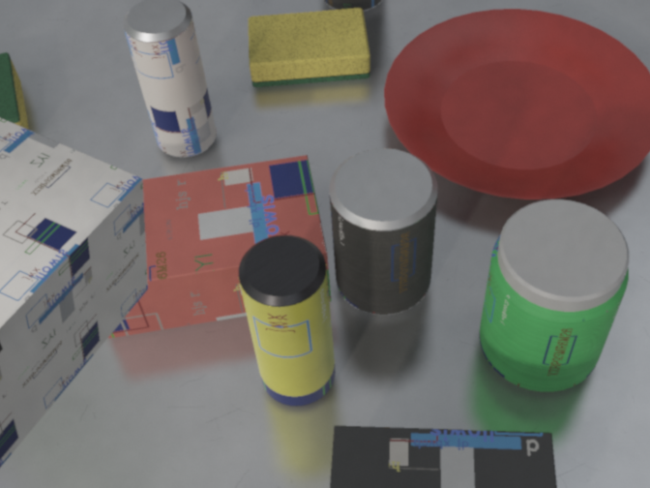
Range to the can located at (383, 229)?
The camera is 56.9 cm from the can located at (383, 229).

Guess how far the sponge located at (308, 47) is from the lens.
I'd estimate 80.4 cm.

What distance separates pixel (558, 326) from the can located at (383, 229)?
Best guess: 12.7 cm.

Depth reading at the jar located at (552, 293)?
Maybe 52.0 cm.

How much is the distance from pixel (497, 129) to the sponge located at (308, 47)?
approx 19.0 cm

